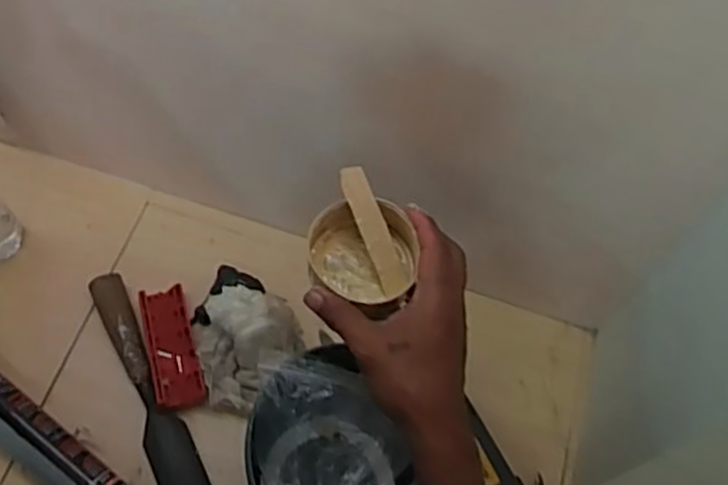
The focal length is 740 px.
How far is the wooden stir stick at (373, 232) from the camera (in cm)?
56.7
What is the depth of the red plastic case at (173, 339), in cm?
81.7
